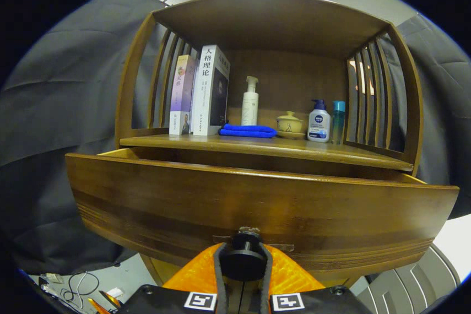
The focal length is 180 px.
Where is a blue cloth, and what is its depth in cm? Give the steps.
Location: (254, 130)
Endpoints: (221, 129), (276, 132)
Apparent size = √((276 − 221)² + (132 − 129)²) = 55 px
Physical size ≈ 13.2 cm
Distance = focal length × physical size ÷ apparent size = 180 × 13.2 ÷ 55 = 43.2 cm
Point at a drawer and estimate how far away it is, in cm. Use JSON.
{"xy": [166, 199], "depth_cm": 15.6}
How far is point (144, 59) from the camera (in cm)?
68.3
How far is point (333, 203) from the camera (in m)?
0.142
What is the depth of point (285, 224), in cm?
15.3
